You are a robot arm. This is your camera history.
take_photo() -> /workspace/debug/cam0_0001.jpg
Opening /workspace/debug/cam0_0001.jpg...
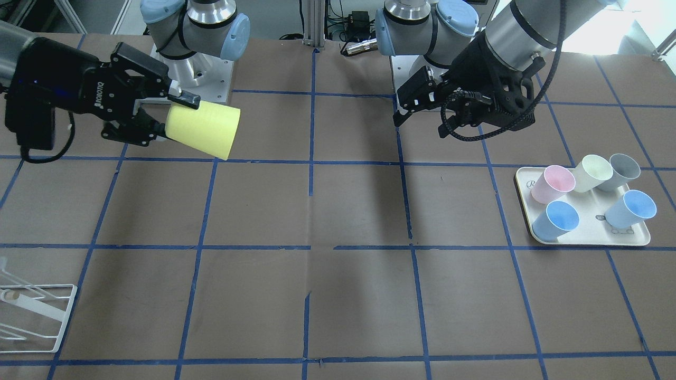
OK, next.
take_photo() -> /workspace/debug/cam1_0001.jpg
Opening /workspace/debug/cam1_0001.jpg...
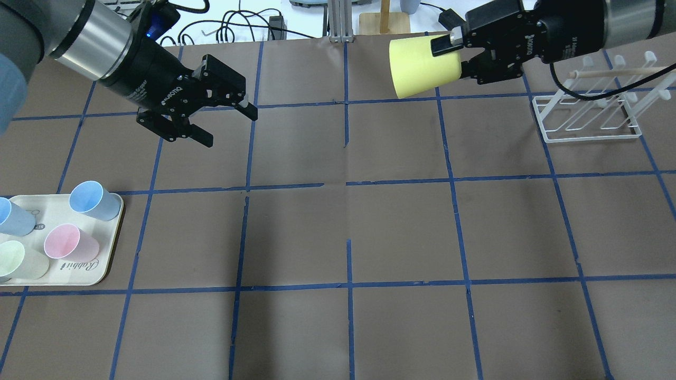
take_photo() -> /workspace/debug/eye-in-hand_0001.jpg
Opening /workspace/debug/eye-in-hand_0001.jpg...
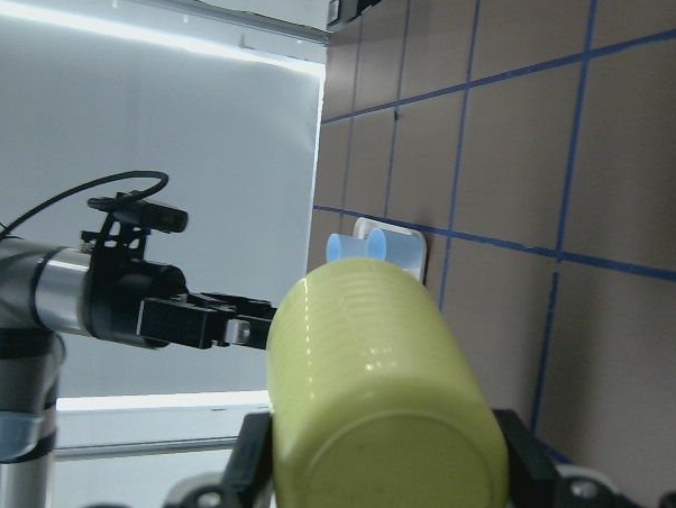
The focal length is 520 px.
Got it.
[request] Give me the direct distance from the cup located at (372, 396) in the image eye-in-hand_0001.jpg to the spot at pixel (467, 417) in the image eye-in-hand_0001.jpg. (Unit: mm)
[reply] 23 mm
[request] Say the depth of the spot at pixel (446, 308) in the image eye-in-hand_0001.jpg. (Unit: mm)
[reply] 869 mm
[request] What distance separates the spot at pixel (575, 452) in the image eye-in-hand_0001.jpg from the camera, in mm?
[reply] 606 mm
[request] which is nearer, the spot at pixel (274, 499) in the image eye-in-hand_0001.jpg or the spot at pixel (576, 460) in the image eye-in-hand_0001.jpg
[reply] The spot at pixel (274, 499) in the image eye-in-hand_0001.jpg
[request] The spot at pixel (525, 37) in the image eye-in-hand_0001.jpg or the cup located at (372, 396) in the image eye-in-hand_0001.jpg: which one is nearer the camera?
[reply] The cup located at (372, 396) in the image eye-in-hand_0001.jpg
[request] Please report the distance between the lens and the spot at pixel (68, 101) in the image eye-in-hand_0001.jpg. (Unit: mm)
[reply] 2315 mm
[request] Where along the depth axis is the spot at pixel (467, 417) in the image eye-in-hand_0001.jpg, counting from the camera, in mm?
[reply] 120 mm
